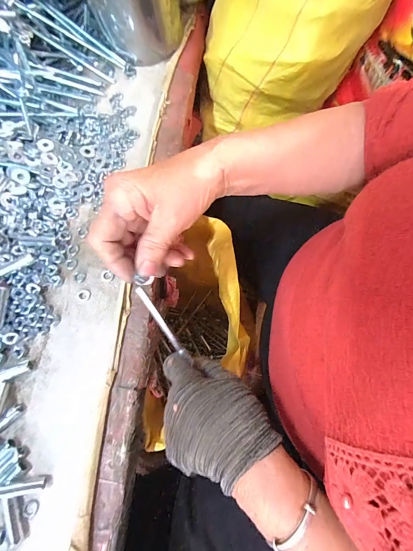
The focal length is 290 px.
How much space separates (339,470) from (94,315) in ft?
0.91

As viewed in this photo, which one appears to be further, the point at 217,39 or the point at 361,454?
the point at 217,39

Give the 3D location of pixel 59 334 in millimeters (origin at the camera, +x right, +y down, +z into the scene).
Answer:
(-157, 66, 332)

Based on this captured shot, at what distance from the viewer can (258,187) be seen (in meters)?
0.29

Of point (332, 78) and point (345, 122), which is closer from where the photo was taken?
point (345, 122)

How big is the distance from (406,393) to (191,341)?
1.726 ft

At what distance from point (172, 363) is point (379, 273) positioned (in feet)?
0.67

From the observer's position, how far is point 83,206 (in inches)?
15.04

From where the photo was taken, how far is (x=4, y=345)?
32.5 cm

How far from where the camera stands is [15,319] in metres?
0.33

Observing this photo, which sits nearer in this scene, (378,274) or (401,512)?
(401,512)

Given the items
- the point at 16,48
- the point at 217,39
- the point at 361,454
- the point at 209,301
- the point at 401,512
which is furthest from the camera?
the point at 209,301

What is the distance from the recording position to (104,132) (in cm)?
41.4

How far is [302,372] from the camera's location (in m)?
0.27

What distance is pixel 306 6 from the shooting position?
1.201 feet

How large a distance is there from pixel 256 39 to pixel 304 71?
8.5cm

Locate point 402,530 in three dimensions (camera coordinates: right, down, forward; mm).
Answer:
(102, 132, 133)

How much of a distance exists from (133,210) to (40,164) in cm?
22.6

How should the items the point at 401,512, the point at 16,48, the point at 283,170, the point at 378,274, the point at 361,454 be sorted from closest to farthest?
the point at 401,512
the point at 361,454
the point at 378,274
the point at 283,170
the point at 16,48

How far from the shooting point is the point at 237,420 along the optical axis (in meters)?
0.23

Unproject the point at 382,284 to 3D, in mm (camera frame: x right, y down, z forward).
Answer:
(124, 6, 188)

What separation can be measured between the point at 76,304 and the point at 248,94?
421 millimetres

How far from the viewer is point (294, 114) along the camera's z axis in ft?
1.68
